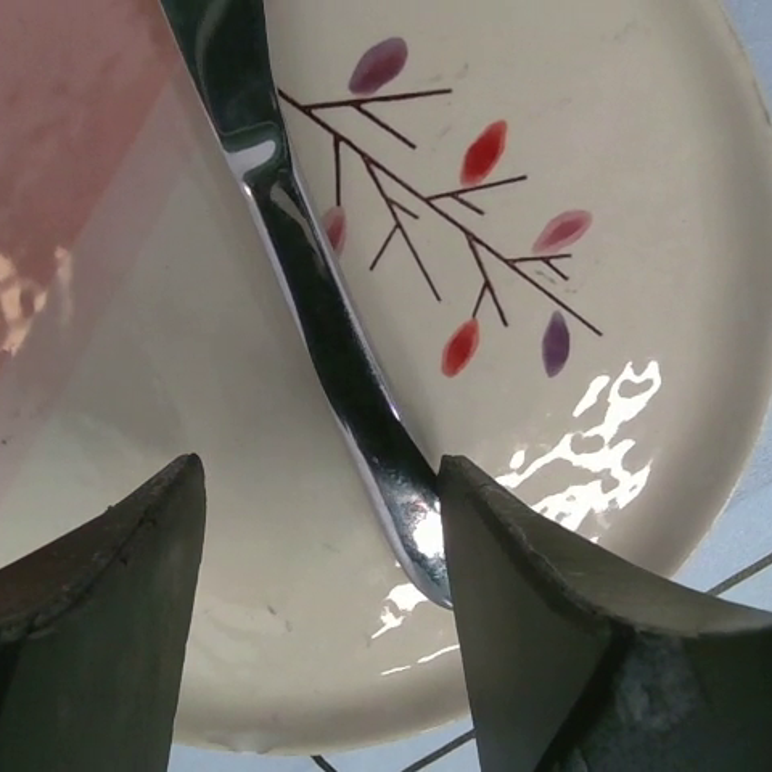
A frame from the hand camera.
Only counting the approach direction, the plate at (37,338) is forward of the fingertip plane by 0.023 meters.
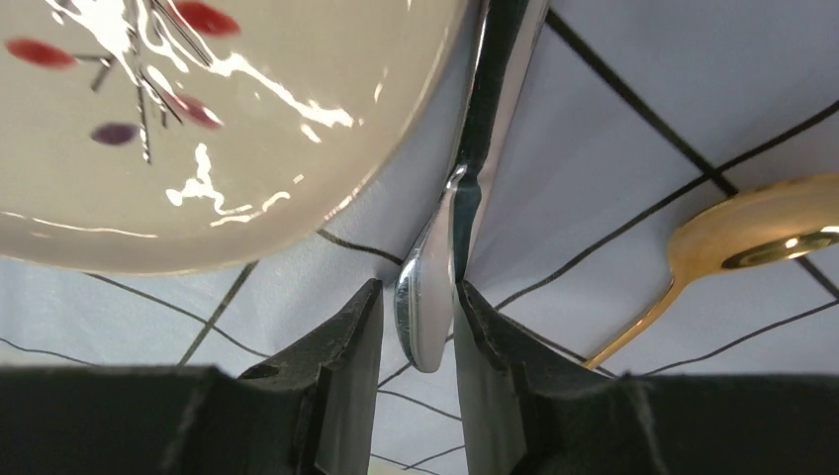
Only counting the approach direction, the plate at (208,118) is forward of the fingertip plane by 0.006 meters.
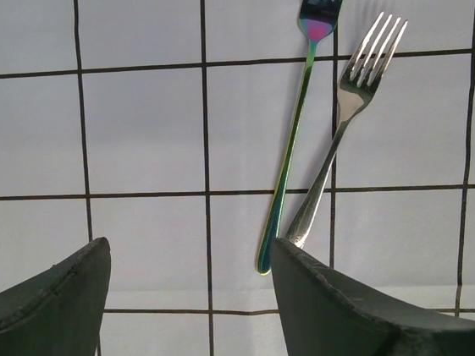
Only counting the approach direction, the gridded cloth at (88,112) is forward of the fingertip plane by 0.120 meters.
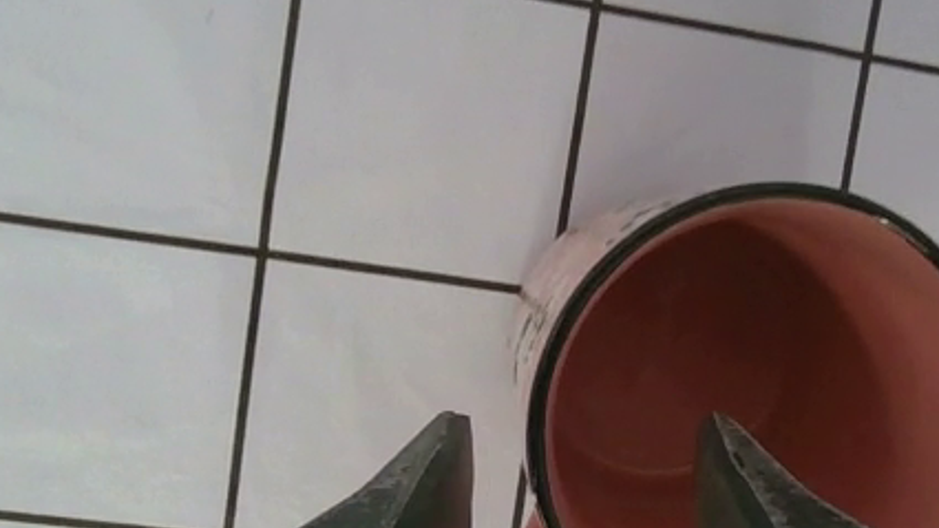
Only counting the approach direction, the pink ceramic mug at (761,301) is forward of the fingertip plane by 0.092 meters.
